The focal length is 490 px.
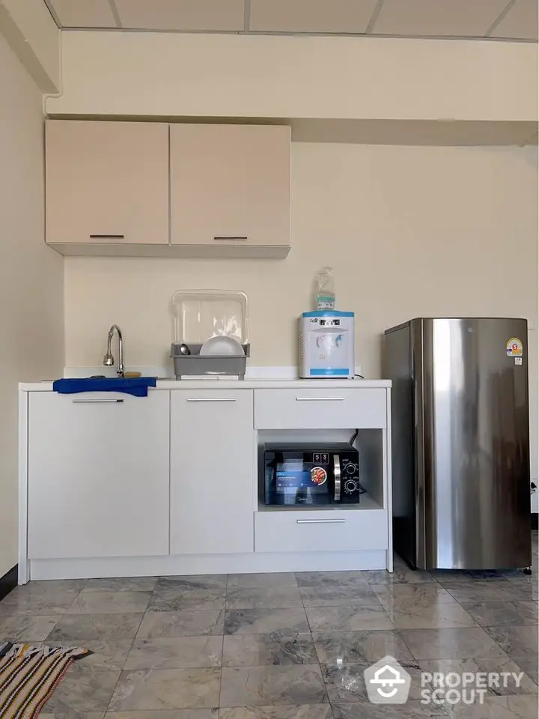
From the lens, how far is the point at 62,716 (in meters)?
1.25

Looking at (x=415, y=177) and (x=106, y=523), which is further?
(x=415, y=177)

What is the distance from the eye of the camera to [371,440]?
2.40m

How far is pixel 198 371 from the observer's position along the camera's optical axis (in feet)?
7.64

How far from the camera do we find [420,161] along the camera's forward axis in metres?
2.80

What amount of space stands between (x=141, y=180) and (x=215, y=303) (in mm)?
738

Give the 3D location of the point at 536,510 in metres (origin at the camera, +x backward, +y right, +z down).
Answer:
(-2.79, 1.52, 0.86)

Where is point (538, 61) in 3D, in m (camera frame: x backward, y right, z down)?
(-2.27, 1.25, -1.38)

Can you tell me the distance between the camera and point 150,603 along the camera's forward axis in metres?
1.87

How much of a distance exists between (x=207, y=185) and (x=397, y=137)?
109 cm

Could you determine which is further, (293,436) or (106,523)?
(293,436)

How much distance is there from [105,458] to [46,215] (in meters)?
1.21

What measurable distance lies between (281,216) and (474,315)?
50.1 inches

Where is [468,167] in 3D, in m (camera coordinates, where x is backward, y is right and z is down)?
(-2.82, 1.14, -1.11)

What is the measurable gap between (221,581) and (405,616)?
757 millimetres

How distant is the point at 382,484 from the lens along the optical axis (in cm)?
221

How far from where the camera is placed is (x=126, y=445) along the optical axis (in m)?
2.11

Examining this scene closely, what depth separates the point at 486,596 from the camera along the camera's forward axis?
1938mm

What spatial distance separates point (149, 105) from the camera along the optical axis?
2.38 metres

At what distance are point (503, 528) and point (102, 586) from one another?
1.72 metres
